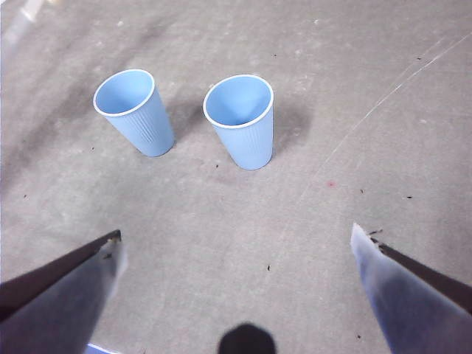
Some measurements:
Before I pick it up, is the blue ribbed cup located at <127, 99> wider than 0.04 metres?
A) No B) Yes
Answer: B)
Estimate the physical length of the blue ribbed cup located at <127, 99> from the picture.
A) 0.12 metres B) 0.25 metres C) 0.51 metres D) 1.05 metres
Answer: A)
